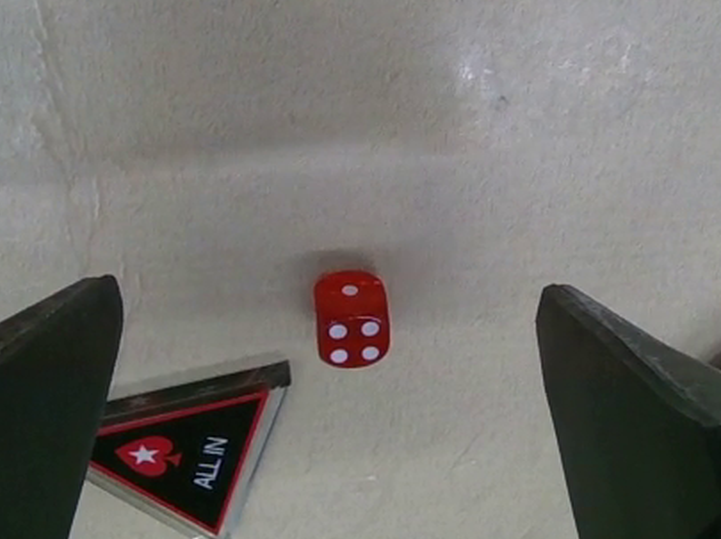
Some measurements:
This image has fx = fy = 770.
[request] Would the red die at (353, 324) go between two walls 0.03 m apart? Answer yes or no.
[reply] Yes
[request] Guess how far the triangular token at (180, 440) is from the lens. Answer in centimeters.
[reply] Estimated at 20.6 cm.
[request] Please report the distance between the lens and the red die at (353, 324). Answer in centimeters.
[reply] I'd estimate 18.3 cm.
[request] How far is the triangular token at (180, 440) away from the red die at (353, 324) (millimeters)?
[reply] I'd say 63 mm.
